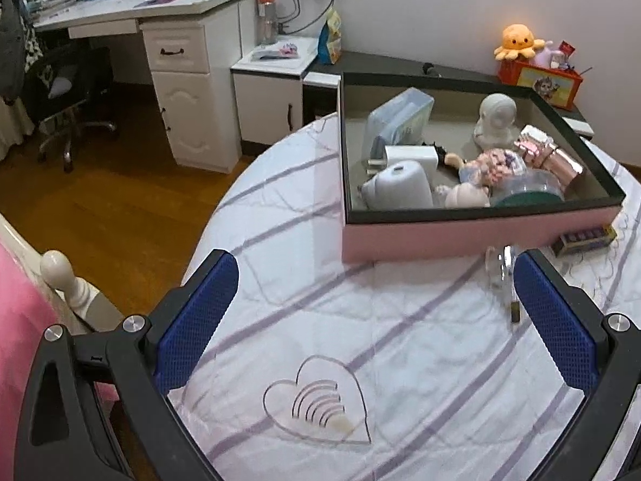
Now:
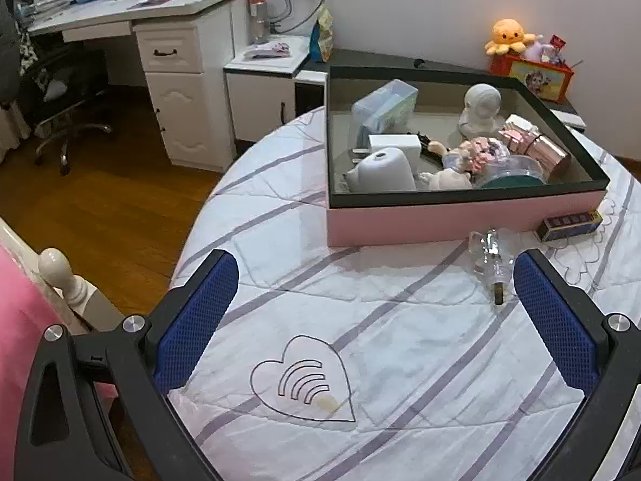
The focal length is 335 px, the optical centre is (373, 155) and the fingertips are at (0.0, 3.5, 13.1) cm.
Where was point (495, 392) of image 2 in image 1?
[510, 412]
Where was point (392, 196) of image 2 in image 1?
[410, 213]
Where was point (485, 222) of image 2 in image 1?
[502, 238]
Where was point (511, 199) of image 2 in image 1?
[529, 216]
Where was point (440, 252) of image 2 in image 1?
[457, 269]
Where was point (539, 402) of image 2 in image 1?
[553, 420]
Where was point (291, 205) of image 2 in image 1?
[304, 217]
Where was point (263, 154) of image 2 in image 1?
[273, 163]
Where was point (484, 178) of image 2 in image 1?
[501, 192]
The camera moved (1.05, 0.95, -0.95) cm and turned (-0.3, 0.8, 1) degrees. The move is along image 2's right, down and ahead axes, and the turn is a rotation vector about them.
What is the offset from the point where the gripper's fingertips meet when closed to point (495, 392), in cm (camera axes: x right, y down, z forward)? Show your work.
Same point in image 1: (510, 412)
Lens distortion: too large to triangulate
Depth by eye ≈ 17.1 cm
Right of the camera ≈ 8.2 cm
Down from the camera ≈ 15.8 cm
From the fingertips = (right, down, depth) − fingertips = (8.2, 15.8, 17.1) − (0.0, 3.5, 13.1) = (8.2, 12.3, 4.0) cm
Between the fingers? no
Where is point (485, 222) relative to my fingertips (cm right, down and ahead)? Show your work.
Same point in image 1: (502, 238)
Lens distortion: too large to triangulate
Depth by eye ≈ 27.5 cm
Right of the camera ≈ 9.7 cm
Down from the camera ≈ 5.7 cm
From the fingertips = (right, down, depth) − fingertips = (9.7, 5.7, 27.5) − (0.0, 3.5, 13.1) = (9.7, 2.2, 14.4) cm
Between the fingers? no
